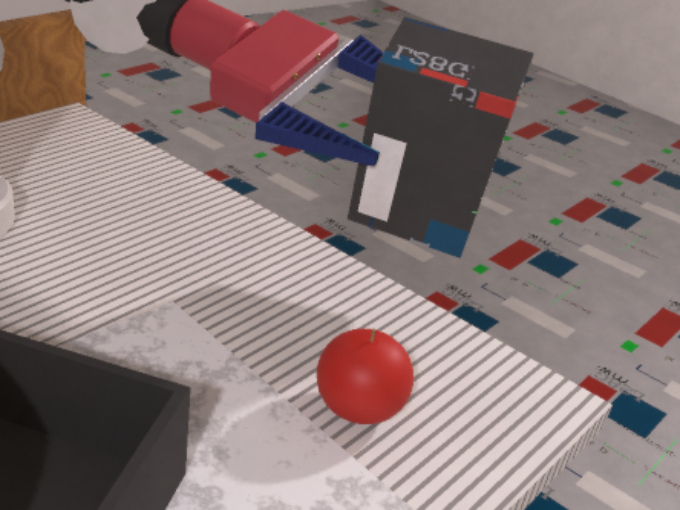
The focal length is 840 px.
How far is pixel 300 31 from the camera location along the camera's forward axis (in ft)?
2.34

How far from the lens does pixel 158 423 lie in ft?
1.56

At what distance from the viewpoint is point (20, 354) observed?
0.52 meters

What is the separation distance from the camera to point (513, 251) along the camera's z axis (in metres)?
2.15

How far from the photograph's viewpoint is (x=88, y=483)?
20.51 inches

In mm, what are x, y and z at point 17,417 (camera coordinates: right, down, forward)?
(-217, 109, 549)

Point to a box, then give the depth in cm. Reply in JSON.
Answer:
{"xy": [435, 132], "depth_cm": 62.1}

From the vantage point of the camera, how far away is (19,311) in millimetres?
660

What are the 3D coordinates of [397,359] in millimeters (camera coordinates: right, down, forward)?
(39, 72, 586)

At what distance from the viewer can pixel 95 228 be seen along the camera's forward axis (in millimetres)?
780

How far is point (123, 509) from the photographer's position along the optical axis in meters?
0.43

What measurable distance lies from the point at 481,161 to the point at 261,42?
213 millimetres
